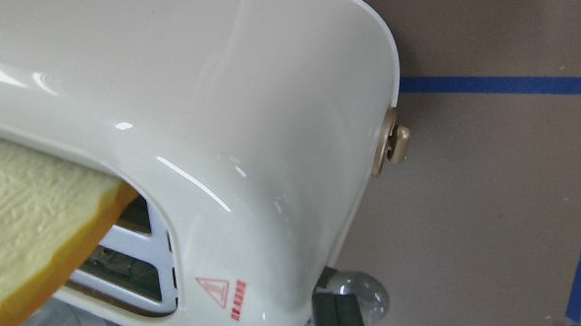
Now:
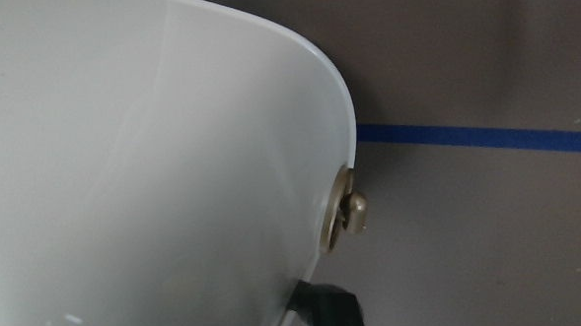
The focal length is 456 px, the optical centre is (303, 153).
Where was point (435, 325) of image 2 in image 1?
[448, 257]
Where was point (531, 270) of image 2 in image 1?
[531, 202]
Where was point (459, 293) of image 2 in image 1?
[470, 226]
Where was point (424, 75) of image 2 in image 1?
[455, 33]
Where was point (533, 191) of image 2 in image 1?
[536, 132]
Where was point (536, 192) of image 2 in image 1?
[538, 132]
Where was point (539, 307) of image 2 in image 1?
[536, 237]
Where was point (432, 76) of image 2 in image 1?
[461, 34]
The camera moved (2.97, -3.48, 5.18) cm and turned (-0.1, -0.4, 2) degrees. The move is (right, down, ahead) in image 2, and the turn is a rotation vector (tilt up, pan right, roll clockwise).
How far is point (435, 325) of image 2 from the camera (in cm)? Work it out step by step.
Match in image 1: (448, 257)
Lens distortion: small
Without the rotation = (448, 257) rotated by (0.1, 0.4, -2) degrees = (455, 251)
Shift in y = 251 - 325 = -74 px
Pixels from centre = 251 - 153 = 98 px
Depth = (focal length · move down - pixels from centre · move ahead) / shift = (456 · (-3.48) - 98 · 5.18) / (-74) = (-1586.88 - 507.64) / (-74) = -2094.52 / (-74) = 28.3 cm
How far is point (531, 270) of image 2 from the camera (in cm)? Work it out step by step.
Match in image 1: (531, 202)
Lens distortion: small
Without the rotation = (531, 202) rotated by (0.1, 0.4, -2) degrees = (537, 193)
Shift in y = 193 - 270 = -77 px
Pixels from centre = 193 - 153 = 40 px
Depth = (focal length · move down - pixels from centre · move ahead) / shift = (456 · (-3.48) - 40 · 5.18) / (-77) = (-1586.88 - 207.2) / (-77) = -1794.08 / (-77) = 23.3 cm
